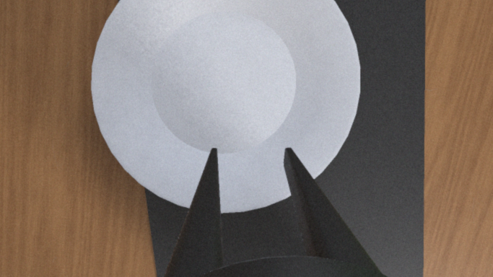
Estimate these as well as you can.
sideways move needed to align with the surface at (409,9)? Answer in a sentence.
It comes to 131 millimeters to the right.
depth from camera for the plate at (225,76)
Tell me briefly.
333 millimeters, roughly.
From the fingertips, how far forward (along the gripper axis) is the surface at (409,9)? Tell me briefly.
Around 174 millimeters forward.
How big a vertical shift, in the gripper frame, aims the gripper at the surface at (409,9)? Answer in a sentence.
It's 3 millimeters up.
